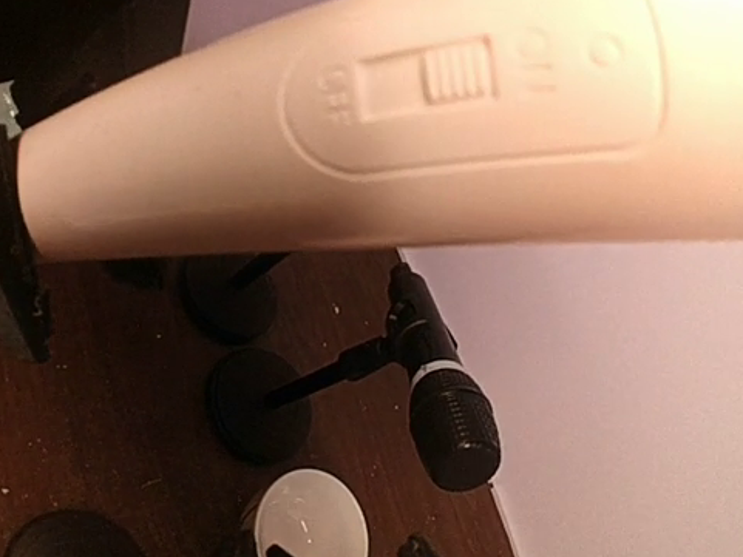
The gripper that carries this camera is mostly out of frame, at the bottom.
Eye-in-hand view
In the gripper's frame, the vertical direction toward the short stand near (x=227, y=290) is down.
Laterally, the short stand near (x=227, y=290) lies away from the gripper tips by 0.09 m left.
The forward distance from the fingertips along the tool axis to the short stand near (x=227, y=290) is 0.39 m.
